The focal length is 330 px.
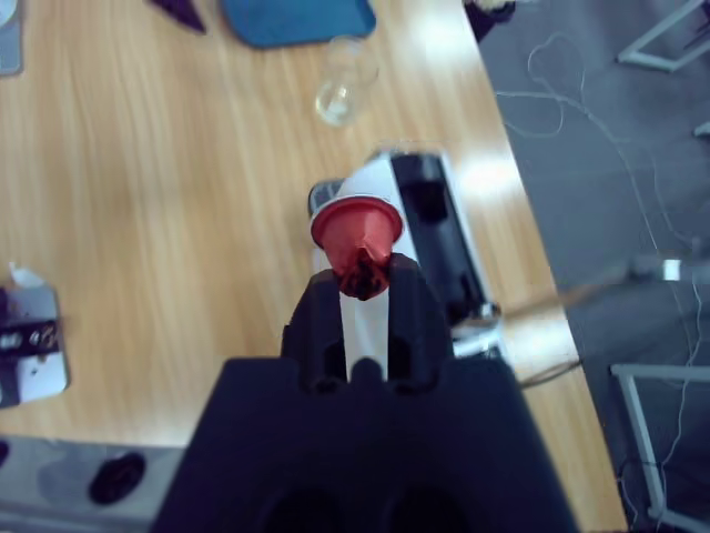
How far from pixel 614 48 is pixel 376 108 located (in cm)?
283.2

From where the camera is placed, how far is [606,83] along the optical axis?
7.022ft

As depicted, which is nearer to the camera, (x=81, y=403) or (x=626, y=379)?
(x=81, y=403)

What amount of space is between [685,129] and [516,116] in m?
1.729

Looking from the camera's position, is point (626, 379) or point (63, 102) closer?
point (63, 102)

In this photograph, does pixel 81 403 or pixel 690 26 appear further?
pixel 690 26

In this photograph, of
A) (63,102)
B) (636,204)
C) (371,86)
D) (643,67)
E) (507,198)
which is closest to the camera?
(63,102)

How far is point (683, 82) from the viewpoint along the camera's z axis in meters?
2.559

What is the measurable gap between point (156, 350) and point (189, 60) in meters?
0.381

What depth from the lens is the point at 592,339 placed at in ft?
5.377

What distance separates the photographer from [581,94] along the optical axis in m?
2.025

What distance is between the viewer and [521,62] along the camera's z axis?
1.887 m

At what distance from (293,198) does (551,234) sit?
5.385ft

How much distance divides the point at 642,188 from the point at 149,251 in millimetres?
2666

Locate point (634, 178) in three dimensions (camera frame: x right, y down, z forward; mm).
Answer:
(1687, -650, 2034)

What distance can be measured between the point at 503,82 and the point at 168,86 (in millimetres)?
1910

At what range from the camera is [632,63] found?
2.318 metres

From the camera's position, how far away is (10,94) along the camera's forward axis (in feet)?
1.174

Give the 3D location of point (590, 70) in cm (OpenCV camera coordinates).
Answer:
(147.7, -138.0, 210.9)

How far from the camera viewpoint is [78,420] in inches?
12.93

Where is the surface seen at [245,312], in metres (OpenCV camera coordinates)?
(-0.145, 0.037, 0.403)

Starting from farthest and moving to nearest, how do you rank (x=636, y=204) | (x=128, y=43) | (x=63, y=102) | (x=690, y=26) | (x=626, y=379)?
(x=690, y=26) > (x=636, y=204) > (x=626, y=379) > (x=128, y=43) > (x=63, y=102)

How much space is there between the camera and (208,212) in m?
0.410
